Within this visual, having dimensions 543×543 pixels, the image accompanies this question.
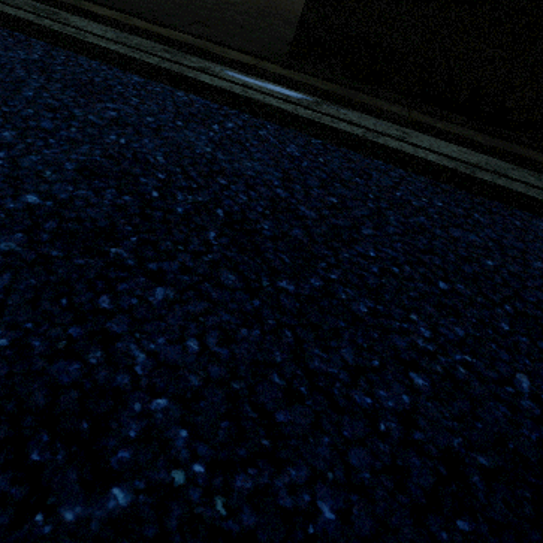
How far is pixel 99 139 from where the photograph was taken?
189 cm

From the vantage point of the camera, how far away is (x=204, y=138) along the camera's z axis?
224 centimetres

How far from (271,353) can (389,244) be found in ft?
2.91

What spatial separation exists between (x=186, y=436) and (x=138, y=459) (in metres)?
0.11

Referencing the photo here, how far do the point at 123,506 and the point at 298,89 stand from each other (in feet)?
11.2

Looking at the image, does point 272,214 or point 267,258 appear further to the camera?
point 272,214

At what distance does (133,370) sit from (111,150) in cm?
113

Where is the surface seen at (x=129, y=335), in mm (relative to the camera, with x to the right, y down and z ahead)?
(-341, 152, 1109)

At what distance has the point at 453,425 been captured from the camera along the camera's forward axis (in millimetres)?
1246

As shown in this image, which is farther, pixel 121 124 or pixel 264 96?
pixel 264 96

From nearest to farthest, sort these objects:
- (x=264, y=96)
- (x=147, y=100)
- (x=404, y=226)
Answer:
(x=404, y=226) < (x=147, y=100) < (x=264, y=96)

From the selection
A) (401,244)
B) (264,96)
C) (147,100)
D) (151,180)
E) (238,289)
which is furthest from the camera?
(264,96)

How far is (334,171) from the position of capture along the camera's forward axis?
2.39m

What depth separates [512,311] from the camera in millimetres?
1796

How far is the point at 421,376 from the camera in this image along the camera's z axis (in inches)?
53.3

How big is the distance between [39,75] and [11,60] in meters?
0.23

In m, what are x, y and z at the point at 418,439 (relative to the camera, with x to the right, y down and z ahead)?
(0.32, 0.38, 1.17)

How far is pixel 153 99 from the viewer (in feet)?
8.11

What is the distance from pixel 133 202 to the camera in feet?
5.20

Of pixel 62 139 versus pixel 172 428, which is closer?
pixel 172 428

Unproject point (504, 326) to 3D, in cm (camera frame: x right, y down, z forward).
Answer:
(74, 17, 170)

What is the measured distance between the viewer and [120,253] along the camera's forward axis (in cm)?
134

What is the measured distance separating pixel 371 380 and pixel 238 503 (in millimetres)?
511
